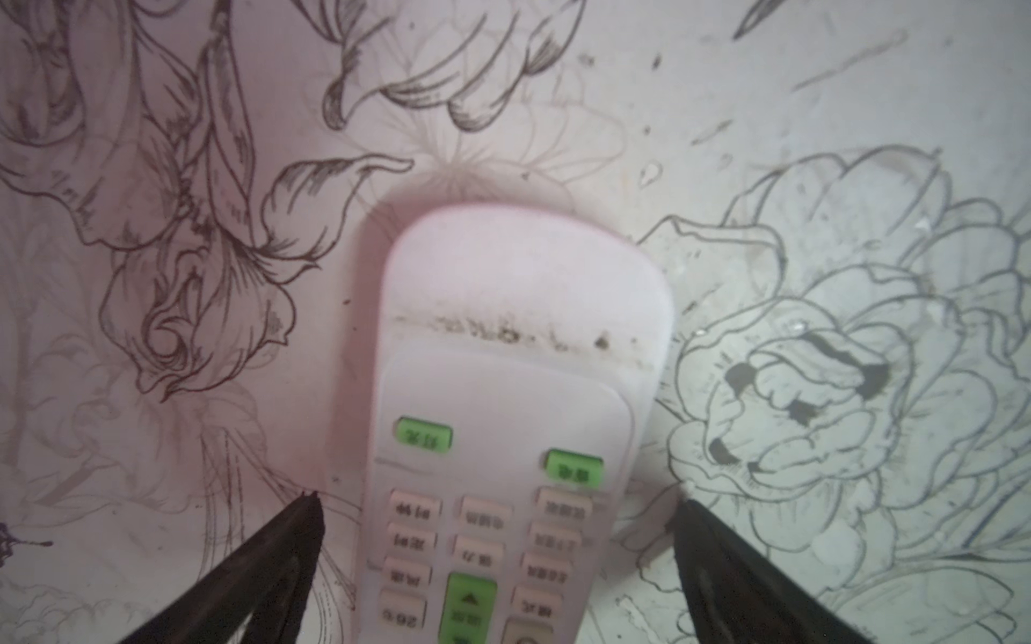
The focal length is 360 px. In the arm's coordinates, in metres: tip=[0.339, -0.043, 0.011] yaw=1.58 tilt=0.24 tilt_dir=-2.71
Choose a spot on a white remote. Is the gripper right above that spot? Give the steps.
White remote: at (518, 363)
Going straight down, the gripper lands at: (491, 523)
Error right in the image ≈ 0.006 m
Error up in the image ≈ 0.047 m
Image right, in the arm's axes = (cos(yaw), sin(yaw)) = (cos(1.58), sin(1.58)) = (-0.009, 1.000)
Image up, in the arm's axes = (-sin(yaw), cos(yaw)) = (-1.000, -0.009)
Move = error right * image right + error up * image up = 0.006 * (-0.009, 1.000) + 0.047 * (-1.000, -0.009) = (-0.047, 0.006) m
New position = tip + move = (0.339, -0.043) + (-0.047, 0.006) = (0.292, -0.037) m
Length of the move = sqrt((-0.047)^2 + 0.006^2) = 0.047 m
Lined up (within 0.02 m)? 0.047 >= 0.02, so no
